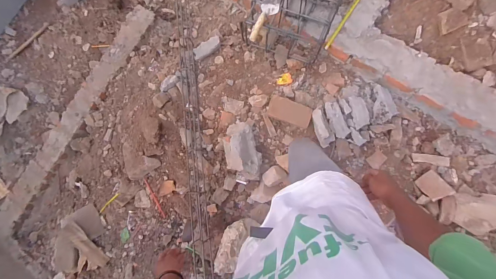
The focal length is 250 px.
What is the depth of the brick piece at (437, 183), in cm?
119.6
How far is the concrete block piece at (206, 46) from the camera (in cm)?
135.2
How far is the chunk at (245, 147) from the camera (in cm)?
128.1
